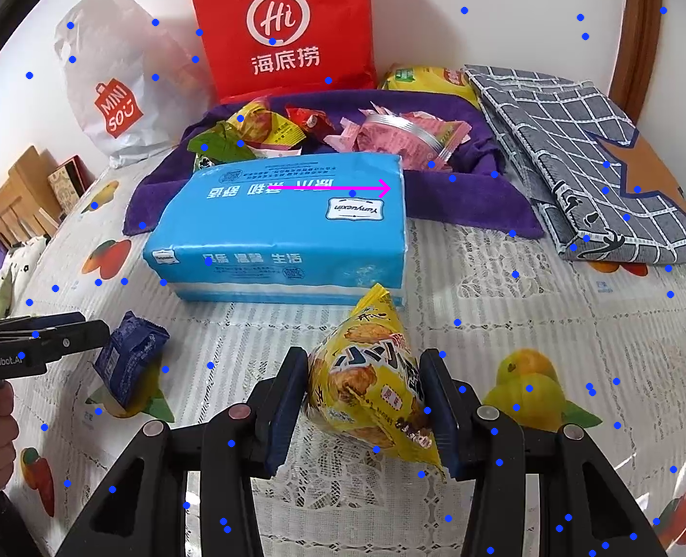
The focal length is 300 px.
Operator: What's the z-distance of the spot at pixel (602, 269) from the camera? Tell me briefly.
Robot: Close to 16.7 centimetres.
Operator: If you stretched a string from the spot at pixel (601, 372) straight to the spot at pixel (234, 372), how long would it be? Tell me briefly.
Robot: It's about 22.2 centimetres.
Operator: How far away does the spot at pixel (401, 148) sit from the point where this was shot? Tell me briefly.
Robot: It's 20.1 centimetres away.
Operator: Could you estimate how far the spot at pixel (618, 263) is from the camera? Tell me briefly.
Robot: 16.8 centimetres, roughly.
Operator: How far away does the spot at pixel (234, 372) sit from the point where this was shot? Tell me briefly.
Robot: About 15.8 centimetres from the camera.
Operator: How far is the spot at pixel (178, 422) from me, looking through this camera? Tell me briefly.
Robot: It's about 13.9 centimetres away.
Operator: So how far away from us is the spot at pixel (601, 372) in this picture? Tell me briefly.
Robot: Looks like 12.4 centimetres.
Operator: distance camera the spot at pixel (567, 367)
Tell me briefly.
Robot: I'd say 13.2 centimetres.
